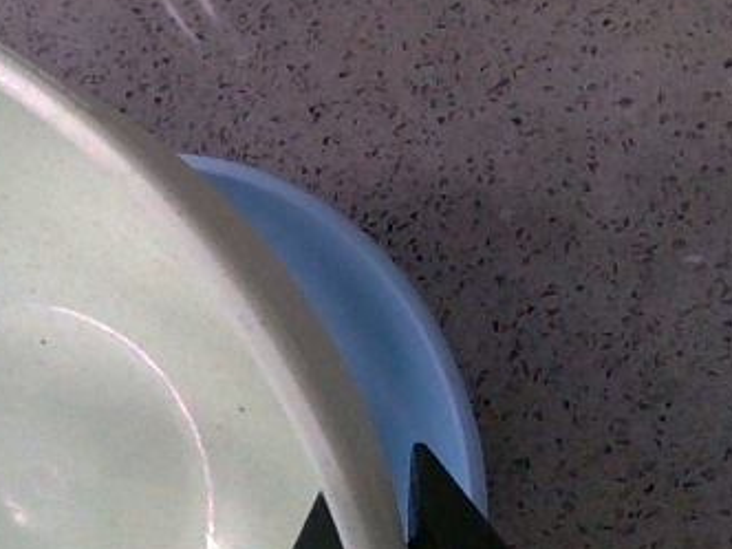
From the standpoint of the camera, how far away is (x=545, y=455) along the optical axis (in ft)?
0.656

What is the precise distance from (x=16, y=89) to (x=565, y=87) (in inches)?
6.90

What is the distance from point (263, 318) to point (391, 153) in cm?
16.1

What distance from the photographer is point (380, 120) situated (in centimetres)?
22.9

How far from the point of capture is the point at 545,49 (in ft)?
0.741

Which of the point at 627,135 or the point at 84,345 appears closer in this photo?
the point at 84,345

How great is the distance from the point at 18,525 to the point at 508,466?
0.354ft

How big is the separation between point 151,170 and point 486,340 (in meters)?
0.149

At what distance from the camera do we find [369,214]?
0.730 feet

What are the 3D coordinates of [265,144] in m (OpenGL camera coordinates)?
(-0.027, 0.035, -0.234)

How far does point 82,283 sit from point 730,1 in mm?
174

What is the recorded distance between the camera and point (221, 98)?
0.241 metres

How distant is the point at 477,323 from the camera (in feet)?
0.691

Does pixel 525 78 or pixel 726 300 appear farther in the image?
pixel 525 78

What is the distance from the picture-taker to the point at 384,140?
22.7 cm

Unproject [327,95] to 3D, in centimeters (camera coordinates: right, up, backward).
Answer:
(-1.1, 4.8, -23.4)

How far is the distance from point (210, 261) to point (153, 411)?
0.231 ft

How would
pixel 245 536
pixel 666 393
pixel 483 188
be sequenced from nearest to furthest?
1. pixel 245 536
2. pixel 666 393
3. pixel 483 188

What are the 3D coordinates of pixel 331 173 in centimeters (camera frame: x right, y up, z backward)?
(-0.9, 2.6, -22.8)

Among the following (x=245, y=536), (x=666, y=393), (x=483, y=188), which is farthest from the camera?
(x=483, y=188)

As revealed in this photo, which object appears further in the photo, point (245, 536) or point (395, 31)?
point (395, 31)

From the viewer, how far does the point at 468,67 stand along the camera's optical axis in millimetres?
228

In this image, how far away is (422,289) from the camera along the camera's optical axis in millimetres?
215
